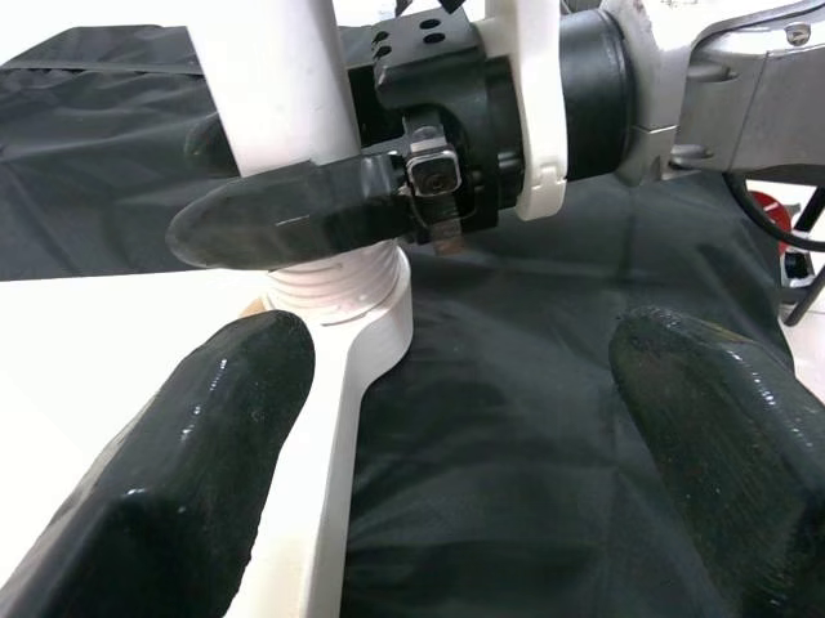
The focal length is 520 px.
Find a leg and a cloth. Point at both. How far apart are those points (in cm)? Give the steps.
Leg: pixel (279, 77), depth ≈ 13.4 cm
Cloth: pixel (517, 425), depth ≈ 21.8 cm
Difference across the image ≈ 13.4 cm
Depth difference = 21.8 − 13.4 = 8.4 cm
Straight-line distance = √(difference across the image² + depth difference²) = √(13.4² + 8.4²) = 15.8 cm
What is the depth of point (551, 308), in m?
0.260
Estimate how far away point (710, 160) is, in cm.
14.7
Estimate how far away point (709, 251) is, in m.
0.272
